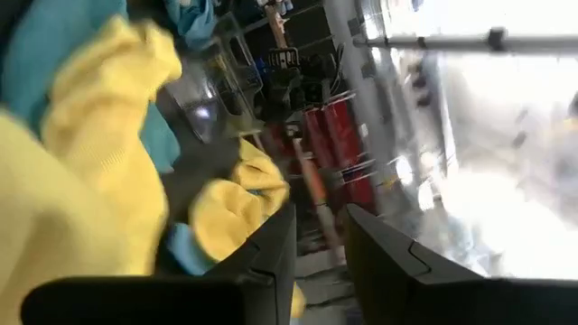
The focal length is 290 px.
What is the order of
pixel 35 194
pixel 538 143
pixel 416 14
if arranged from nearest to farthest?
pixel 35 194
pixel 538 143
pixel 416 14

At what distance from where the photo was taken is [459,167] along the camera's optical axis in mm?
4099

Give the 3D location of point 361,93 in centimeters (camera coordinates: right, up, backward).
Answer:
(105.5, 106.2, -436.7)

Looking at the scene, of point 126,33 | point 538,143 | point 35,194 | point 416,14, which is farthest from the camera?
point 416,14

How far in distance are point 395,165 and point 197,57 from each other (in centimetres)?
427.0

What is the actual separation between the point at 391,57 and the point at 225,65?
410.8 centimetres

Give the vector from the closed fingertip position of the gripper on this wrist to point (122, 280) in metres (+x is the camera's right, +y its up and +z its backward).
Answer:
(-0.031, 0.005, 0.075)

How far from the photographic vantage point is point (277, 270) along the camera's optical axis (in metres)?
0.07

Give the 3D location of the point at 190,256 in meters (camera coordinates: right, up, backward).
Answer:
(-0.115, -0.106, -0.332)

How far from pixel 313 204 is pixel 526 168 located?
8.366 ft

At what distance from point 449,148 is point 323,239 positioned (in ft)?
7.22

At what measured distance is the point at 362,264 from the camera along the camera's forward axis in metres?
0.08

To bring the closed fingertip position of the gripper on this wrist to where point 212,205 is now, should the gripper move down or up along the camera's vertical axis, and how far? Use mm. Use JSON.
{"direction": "down", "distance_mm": 38}

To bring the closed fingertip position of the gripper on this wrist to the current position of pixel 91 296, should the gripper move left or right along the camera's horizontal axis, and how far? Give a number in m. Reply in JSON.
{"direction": "left", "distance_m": 0.034}

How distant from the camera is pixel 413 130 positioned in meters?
4.28

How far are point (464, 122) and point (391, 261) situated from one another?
14.948ft

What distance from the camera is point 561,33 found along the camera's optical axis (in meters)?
1.62

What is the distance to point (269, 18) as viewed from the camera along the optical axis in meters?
2.81

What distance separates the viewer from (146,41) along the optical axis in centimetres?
26.3

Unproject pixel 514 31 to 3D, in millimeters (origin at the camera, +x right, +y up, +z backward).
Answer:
(1476, 882, -1910)

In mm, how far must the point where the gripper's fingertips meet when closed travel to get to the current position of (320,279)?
4215

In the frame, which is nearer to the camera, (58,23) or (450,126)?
(58,23)

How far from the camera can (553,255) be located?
3.34m

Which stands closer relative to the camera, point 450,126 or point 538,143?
point 538,143

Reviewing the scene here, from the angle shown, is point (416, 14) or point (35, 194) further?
point (416, 14)

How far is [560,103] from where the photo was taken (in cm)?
273.7

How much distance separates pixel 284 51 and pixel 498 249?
4647mm
